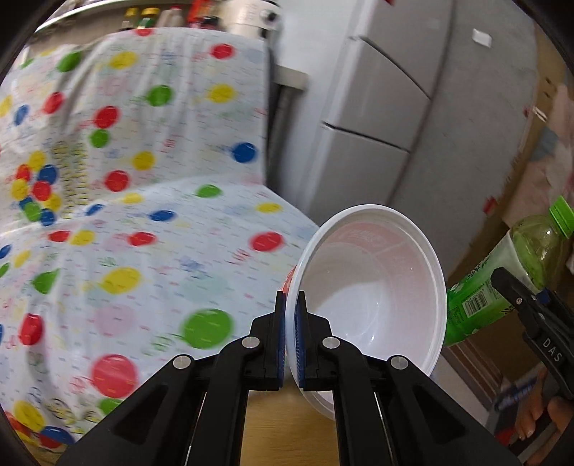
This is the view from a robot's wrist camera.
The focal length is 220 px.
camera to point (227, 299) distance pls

Looks like 22.1 centimetres.

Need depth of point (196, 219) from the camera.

Looks like 32.8 centimetres.

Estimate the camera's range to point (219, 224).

It's roughly 32.7 centimetres from the lens.

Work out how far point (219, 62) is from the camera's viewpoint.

Estimated at 30.4 centimetres.

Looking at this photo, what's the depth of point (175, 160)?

Roughly 36.1 centimetres from the viewpoint.

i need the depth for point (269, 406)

Around 16.0 centimetres.

